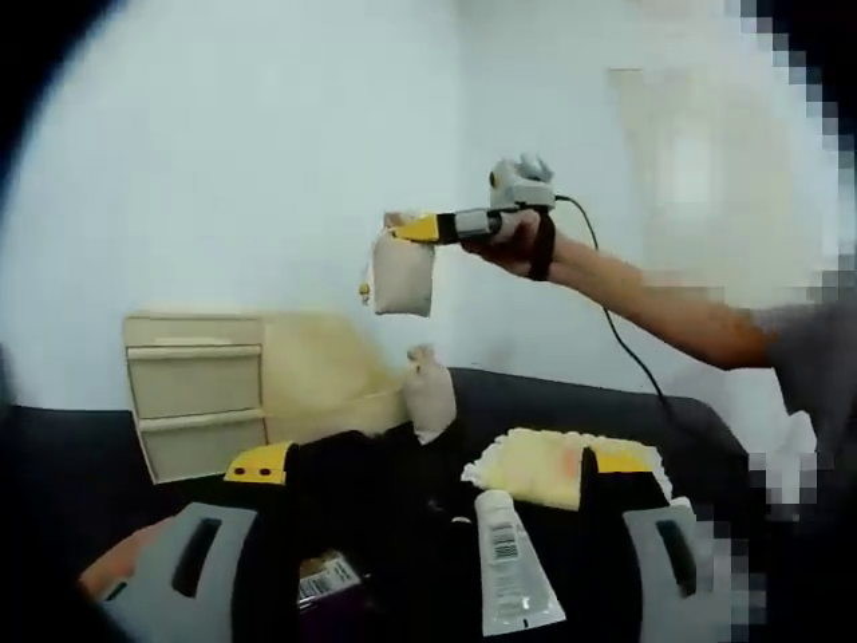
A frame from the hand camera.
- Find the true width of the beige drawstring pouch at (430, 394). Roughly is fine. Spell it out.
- fifty-nine millimetres
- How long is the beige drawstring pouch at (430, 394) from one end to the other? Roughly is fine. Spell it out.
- one hundred sixteen millimetres
